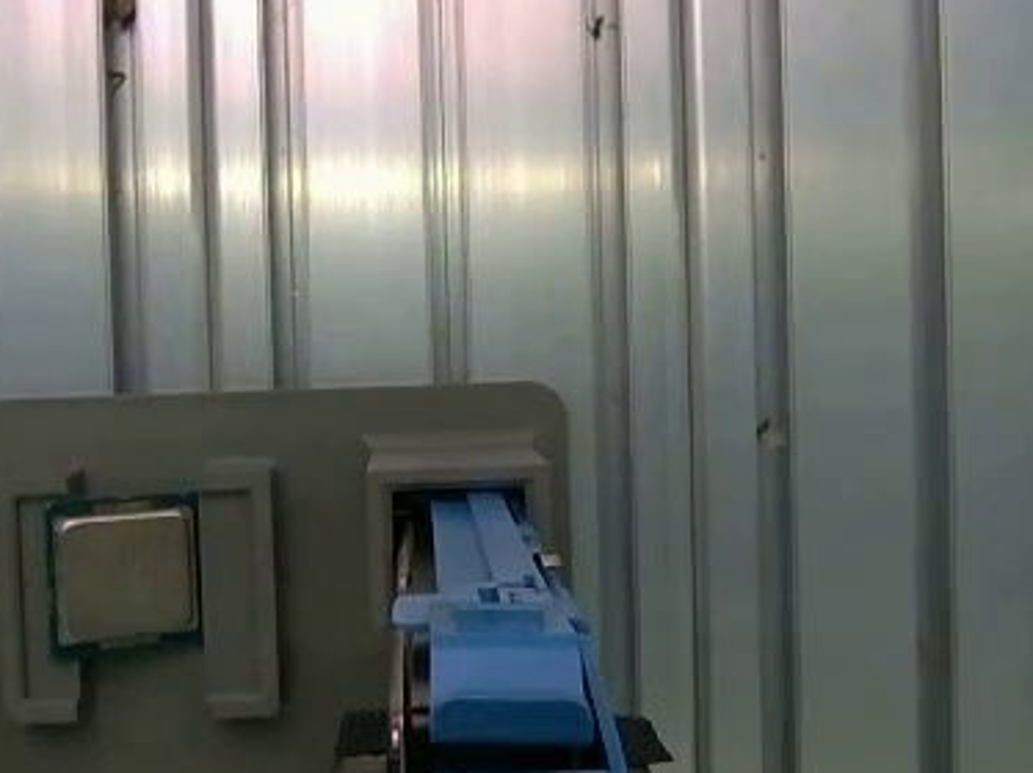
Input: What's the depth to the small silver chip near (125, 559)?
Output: Approx. 25.7 centimeters
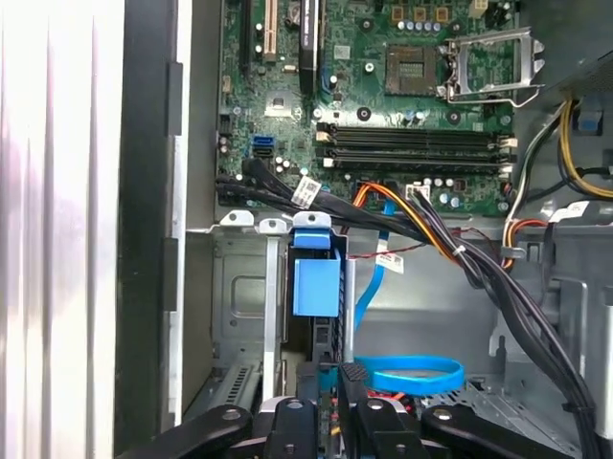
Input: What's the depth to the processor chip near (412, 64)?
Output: Approx. 31.4 centimeters
